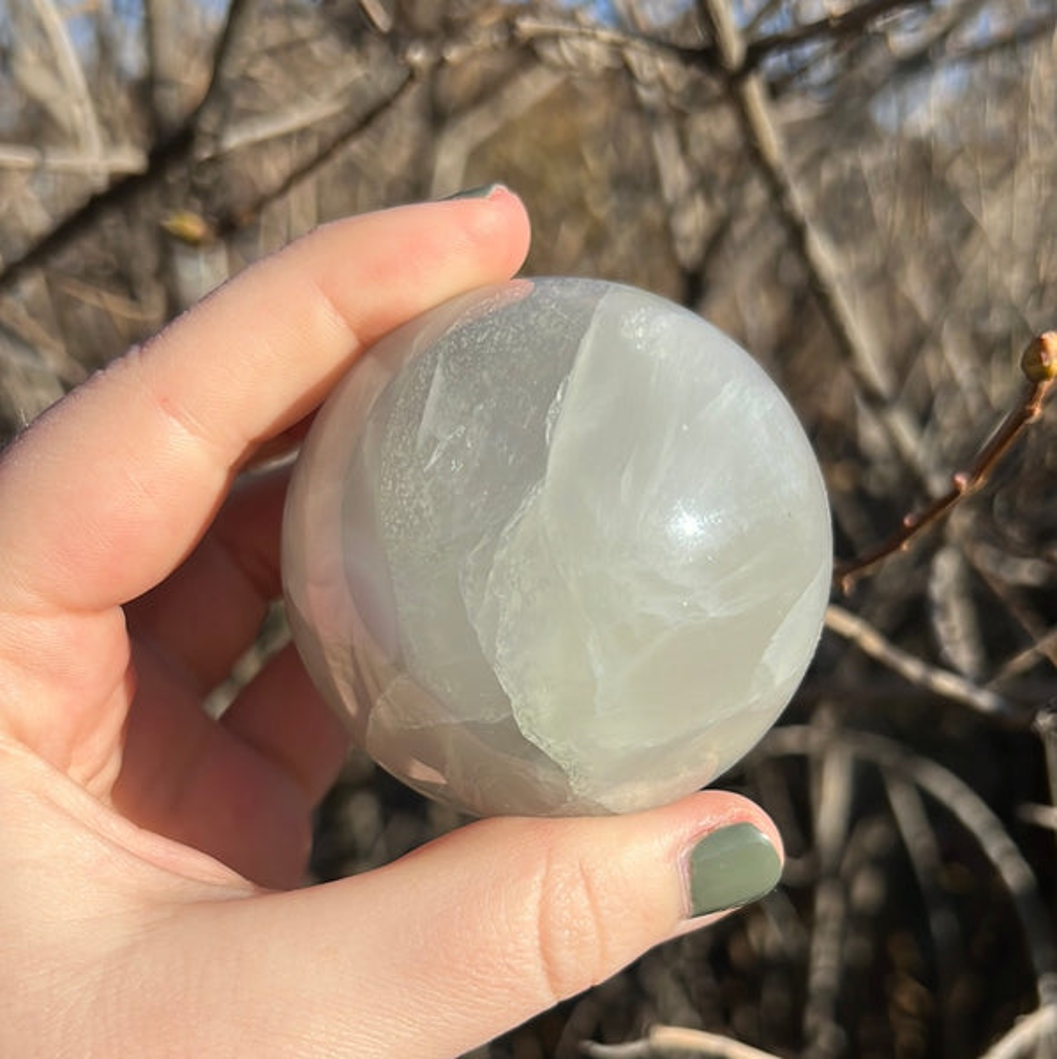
Query: Can I get the width of the crystal sphere seen at column 558, row 549?
Result: Approx. 0.065 metres
Query: Guess how far the crystal sphere seen at column 558, row 549 is from the lens.
Result: Approx. 0.198 metres
